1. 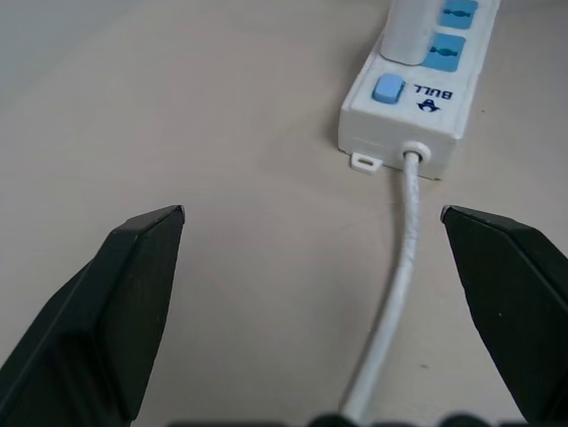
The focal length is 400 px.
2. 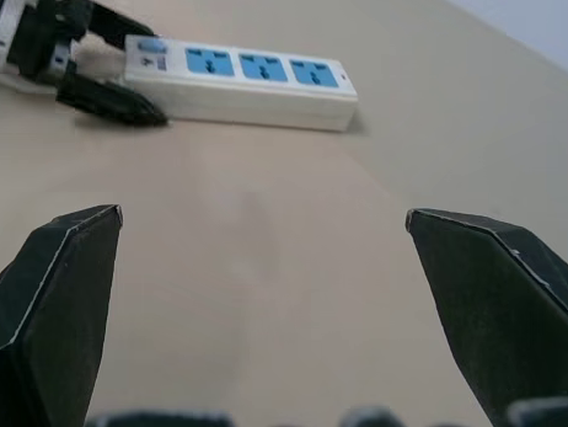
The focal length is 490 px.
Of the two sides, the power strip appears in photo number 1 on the right.
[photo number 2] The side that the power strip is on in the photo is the left.
